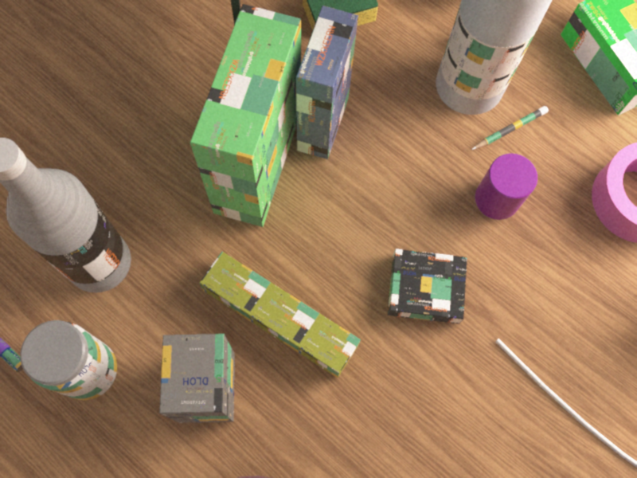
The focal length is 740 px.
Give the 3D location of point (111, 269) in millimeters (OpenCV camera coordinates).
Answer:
(-229, 34, 822)

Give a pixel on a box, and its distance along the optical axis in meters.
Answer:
(325, 80), 0.757 meters

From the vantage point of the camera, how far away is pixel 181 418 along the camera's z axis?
768 mm

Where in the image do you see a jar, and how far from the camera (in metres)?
(68, 360), 0.715 metres

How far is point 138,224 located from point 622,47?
24.56 inches

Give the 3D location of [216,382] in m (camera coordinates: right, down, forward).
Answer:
(-0.099, 0.139, 0.716)

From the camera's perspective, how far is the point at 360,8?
0.95 m

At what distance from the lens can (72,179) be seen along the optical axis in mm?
697

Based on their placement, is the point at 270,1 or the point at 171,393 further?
the point at 270,1

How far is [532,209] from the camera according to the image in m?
0.91

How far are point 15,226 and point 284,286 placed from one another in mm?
312

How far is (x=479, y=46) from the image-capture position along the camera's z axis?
0.81 m

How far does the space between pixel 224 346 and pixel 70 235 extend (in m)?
0.18

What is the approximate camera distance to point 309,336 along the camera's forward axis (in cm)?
81.6

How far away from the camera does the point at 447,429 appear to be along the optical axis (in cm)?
82.5

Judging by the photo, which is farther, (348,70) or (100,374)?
(348,70)

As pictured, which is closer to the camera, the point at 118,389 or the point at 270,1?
the point at 118,389

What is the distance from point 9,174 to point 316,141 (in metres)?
0.39

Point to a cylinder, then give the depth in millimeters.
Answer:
(506, 186), 837 millimeters

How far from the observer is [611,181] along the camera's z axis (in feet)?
2.85
